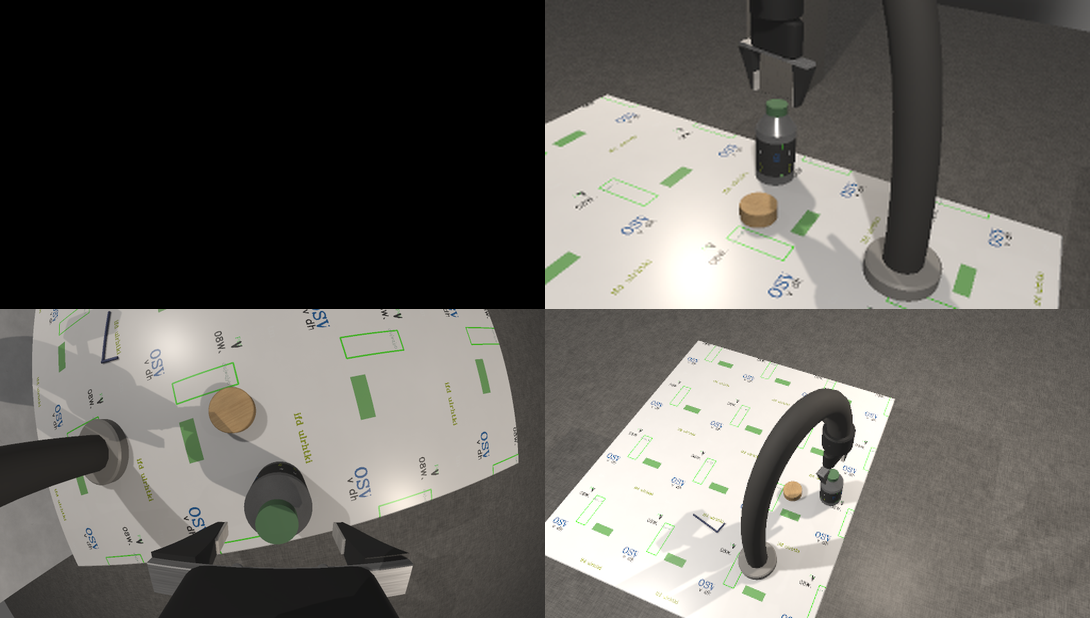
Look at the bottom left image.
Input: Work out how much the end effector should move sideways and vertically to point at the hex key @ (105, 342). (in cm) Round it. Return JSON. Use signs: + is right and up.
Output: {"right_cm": -25, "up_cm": 20}
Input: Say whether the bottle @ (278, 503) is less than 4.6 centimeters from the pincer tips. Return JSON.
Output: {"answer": true}
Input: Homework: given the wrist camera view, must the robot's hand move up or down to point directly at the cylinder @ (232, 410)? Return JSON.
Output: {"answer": "up"}
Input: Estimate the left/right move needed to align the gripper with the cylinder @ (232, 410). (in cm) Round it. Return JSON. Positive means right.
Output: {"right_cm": -5}
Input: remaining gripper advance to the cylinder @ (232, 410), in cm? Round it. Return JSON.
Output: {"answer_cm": 10}
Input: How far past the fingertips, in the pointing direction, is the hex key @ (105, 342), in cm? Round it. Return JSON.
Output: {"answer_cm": 13}
